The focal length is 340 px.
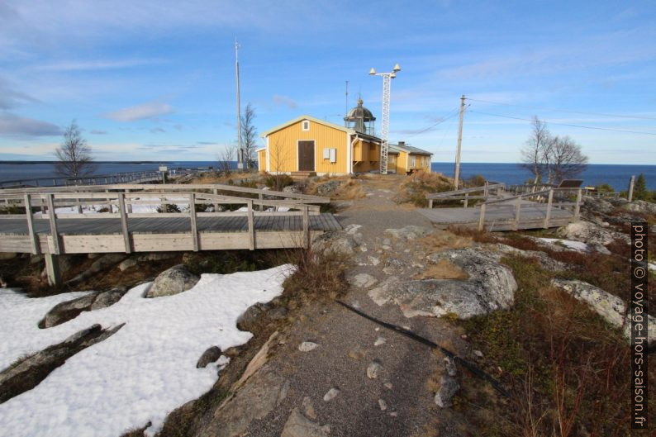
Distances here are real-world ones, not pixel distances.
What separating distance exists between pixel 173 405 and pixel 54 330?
4.10m

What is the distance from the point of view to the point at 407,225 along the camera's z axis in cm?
1020

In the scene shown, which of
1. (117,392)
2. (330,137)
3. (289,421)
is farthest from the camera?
(330,137)

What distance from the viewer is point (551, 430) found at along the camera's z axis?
325cm

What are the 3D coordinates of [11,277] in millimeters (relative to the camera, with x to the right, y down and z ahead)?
(-8912, 1654, 9484)

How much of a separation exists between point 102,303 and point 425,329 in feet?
22.3

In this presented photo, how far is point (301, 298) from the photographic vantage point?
6.14 meters

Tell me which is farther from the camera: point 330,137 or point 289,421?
point 330,137

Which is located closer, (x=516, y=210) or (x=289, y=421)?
(x=289, y=421)

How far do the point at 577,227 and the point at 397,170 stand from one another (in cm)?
1933

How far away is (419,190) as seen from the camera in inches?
671

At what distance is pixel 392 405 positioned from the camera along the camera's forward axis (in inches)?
140

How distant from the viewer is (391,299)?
230 inches

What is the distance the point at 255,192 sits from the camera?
31.9 feet

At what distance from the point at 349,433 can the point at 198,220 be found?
8.62 metres

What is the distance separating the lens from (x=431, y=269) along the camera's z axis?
693 cm

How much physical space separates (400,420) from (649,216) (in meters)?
20.8

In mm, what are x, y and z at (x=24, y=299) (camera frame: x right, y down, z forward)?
(-7300, 1947, 8086)

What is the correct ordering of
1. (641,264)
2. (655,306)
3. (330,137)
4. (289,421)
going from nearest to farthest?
(289,421)
(655,306)
(641,264)
(330,137)

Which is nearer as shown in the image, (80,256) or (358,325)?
(358,325)

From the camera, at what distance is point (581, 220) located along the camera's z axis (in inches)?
470

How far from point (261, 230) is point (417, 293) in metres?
4.63

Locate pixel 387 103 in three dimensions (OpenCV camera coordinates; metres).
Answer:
(4.41, -8.45, 24.75)
